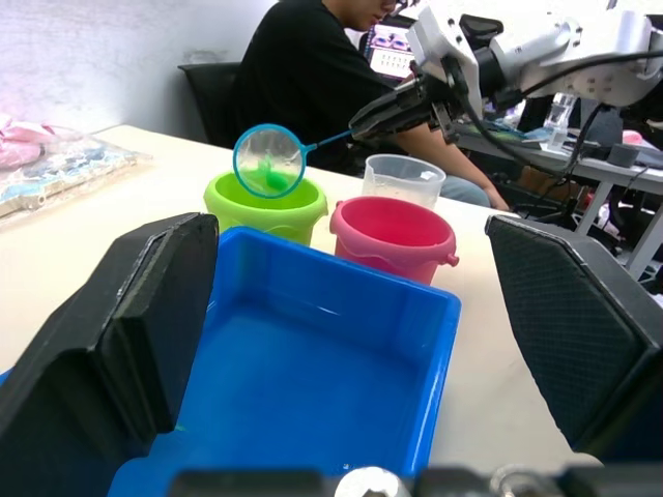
Input: Work out how far the spot at (422, 401) is from the camera's viewpoint. I need it in metres. Round it. Just the number.
Output: 0.21
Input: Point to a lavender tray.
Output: Not found.
Input: Can the camera see the pink bucket right now? Reply YES or NO.
Output: YES.
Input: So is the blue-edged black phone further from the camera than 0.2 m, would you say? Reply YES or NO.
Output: No blue-edged black phone in view.
